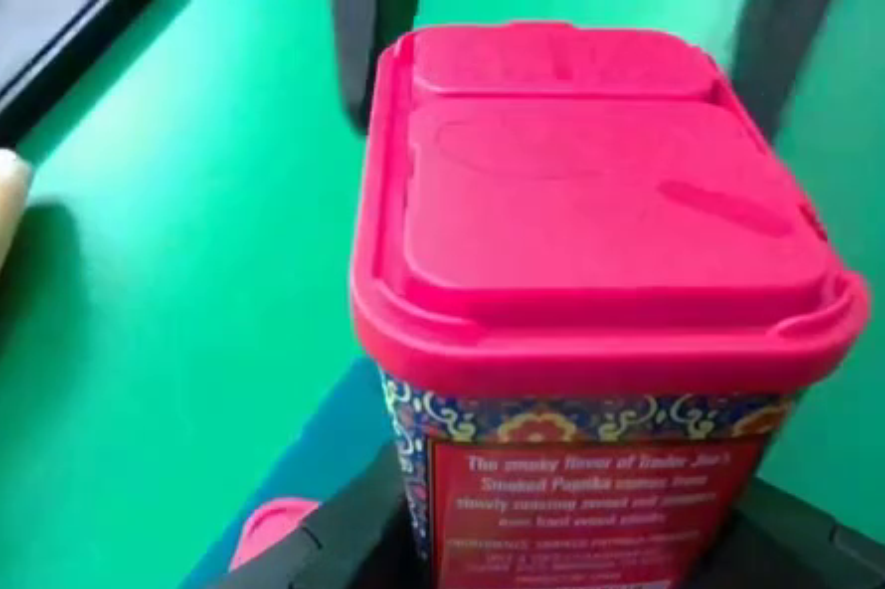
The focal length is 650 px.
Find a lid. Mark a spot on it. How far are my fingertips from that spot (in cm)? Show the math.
Where the fingertips would meet: at (543, 476), depth ≈ 11.0 cm
Lid: at (593, 257), depth ≈ 5.4 cm
Forward = object depth - fingertip depth = 5.4 - 11.0 = -5.6 cm
Right of the fingertips ≈ -0.1 cm
Down from the fingertips ≈ -2.8 cm
Straight-line distance = √(forward² + right² + down²) = √((-5.6)² + (-0.1)² + (-2.8)²) = 6.3 cm
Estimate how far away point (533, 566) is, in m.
0.08
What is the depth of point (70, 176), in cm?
34.0
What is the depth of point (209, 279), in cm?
29.2
